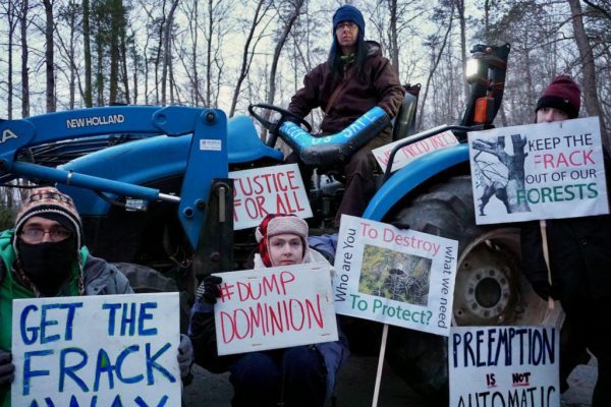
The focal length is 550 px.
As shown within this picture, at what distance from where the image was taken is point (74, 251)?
221 cm

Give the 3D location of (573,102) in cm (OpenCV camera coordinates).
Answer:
(138, -52, 284)

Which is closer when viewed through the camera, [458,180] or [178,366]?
[178,366]

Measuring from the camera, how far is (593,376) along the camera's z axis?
3760 mm

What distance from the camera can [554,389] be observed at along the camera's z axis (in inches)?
116

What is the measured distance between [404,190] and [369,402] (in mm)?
1268

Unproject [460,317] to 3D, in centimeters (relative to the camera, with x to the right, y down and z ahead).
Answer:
(86, 63, 304)

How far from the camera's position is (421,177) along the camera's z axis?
3109mm

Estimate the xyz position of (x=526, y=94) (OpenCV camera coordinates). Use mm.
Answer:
(11797, -5831, 29328)

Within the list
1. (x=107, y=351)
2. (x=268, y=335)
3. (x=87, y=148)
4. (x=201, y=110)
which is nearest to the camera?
(x=107, y=351)

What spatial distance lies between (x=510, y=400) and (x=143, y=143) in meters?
2.51

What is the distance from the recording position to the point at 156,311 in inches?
85.9

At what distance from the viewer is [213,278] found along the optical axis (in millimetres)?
2455

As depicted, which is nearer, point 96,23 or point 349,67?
point 349,67

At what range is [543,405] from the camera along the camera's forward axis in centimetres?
289

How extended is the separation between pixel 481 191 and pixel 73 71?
28.4 m

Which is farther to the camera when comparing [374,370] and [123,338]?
[374,370]

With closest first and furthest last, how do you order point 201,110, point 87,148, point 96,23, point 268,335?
point 268,335, point 201,110, point 87,148, point 96,23

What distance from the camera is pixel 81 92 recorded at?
76.5 ft

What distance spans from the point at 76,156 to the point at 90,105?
14.7m

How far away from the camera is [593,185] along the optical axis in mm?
2799

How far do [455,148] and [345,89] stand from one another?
0.93 m

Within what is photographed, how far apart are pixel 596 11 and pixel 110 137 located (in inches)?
506
